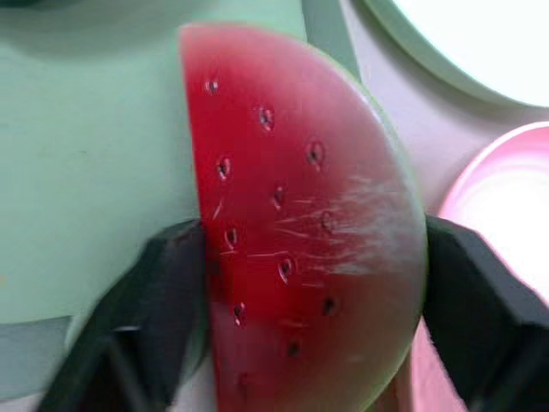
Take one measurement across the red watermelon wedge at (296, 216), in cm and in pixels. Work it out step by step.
Real size ≈ 5.7 cm
Edges: (204, 226), (420, 204)
Size in the image = √((420 - 204)² + (226 - 204)²) = 217 px
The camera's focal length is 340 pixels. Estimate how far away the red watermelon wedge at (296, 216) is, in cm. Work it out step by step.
Depth = focal length · real size / size in the image = 340 · 5.7 / 217 = 8.9 cm
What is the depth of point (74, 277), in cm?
9.5
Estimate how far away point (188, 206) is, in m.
0.110
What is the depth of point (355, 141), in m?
0.077
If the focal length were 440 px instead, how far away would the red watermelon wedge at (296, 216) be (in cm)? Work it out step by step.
Depth = focal length · real size / size in the image = 440 · 5.7 / 217 = 11.6 cm
